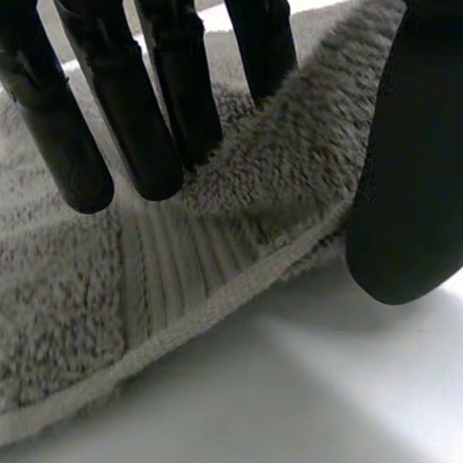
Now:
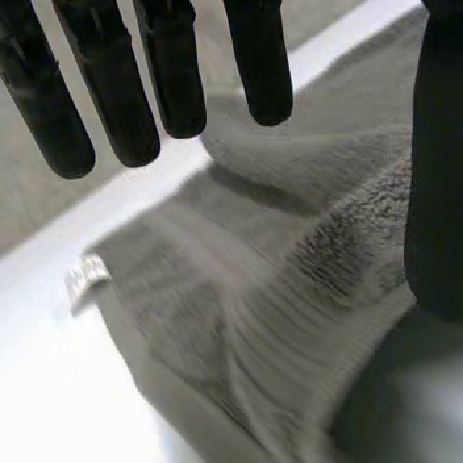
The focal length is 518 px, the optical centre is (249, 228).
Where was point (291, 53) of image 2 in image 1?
hidden
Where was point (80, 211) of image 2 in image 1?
out of view
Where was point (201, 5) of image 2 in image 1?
out of view
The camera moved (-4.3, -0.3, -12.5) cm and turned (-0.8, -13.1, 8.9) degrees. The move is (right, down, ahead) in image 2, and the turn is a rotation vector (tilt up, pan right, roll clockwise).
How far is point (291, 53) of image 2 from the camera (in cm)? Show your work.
Match in image 1: hidden, so can't triangulate
Estimated depth ≈ 77.6 cm
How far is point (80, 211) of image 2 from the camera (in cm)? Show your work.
Match in image 1: out of view, so can't triangulate
Estimated depth ≈ 67.4 cm
